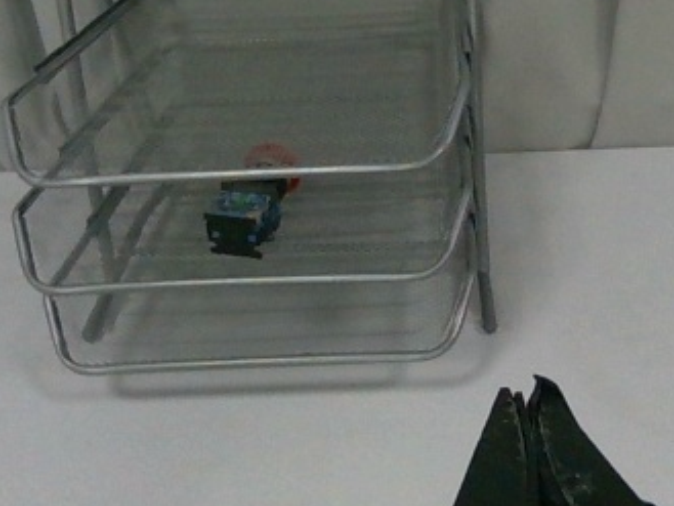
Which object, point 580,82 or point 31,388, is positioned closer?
point 31,388

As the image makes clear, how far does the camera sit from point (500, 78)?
2.278 feet

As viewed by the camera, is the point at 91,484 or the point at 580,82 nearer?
the point at 91,484

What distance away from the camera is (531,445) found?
0.281ft

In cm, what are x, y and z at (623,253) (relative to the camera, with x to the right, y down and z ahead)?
(21.3, 0.0, 58.8)

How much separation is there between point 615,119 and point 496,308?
0.27 m

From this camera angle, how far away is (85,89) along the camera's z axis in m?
0.57

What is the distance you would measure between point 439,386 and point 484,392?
1.09 inches

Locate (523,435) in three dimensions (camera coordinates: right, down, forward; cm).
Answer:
(2.0, 2.0, 8.7)

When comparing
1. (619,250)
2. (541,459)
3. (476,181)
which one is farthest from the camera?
(619,250)

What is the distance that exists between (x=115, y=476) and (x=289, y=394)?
4.20 inches

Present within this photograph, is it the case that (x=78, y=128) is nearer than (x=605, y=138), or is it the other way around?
(x=78, y=128)

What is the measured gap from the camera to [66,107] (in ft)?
1.79

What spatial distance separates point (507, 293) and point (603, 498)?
0.49m

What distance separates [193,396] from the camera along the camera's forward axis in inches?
20.19

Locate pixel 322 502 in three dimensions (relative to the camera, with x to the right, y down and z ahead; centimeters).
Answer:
(-0.7, 13.2, 43.8)

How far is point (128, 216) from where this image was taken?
65.1cm

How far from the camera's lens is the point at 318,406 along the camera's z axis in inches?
19.46

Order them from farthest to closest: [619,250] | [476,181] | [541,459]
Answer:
[619,250] → [476,181] → [541,459]

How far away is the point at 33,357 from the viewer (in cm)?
56.0

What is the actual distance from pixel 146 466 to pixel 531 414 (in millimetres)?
415

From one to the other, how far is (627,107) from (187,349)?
1.422 ft

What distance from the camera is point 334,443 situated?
0.47 m
